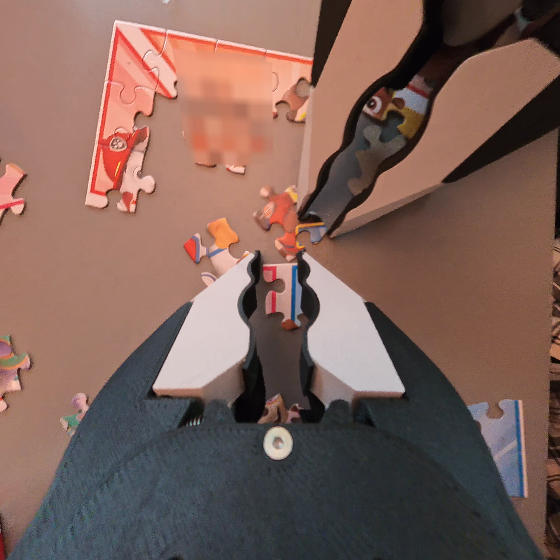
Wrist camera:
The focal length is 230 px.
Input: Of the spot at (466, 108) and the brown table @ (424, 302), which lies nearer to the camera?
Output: The spot at (466, 108).
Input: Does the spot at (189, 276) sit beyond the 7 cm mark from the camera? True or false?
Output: True.
